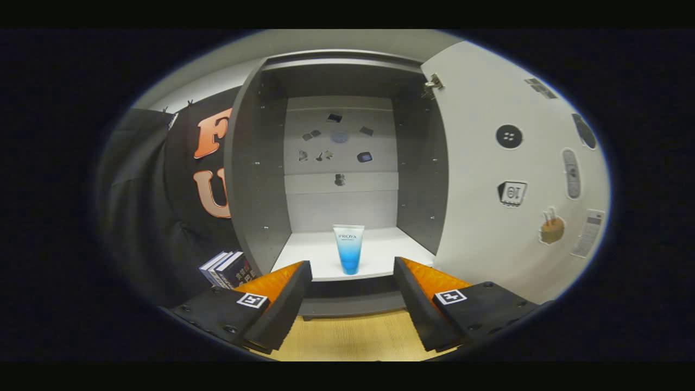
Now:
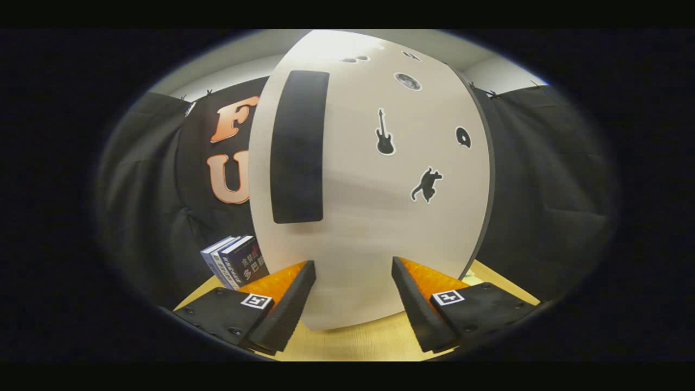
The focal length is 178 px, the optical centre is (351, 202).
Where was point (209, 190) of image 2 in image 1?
[199, 204]
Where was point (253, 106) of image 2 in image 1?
[228, 119]
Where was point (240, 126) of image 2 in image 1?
[220, 141]
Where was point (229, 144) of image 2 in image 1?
[212, 160]
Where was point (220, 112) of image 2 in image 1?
[201, 125]
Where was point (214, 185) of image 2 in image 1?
[203, 201]
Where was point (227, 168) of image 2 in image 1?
[212, 184]
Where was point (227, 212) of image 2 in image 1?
[218, 226]
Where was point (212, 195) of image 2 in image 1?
[203, 210]
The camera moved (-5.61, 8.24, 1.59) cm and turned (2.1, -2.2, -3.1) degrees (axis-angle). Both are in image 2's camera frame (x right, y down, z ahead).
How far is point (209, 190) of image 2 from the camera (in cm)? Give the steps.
In image 1: (199, 204)
Lens distortion: too large to triangulate
Depth by eye ≈ 78.6 cm
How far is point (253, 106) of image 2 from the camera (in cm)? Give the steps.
In image 1: (228, 119)
Lens distortion: too large to triangulate
Depth by eye ≈ 74.4 cm
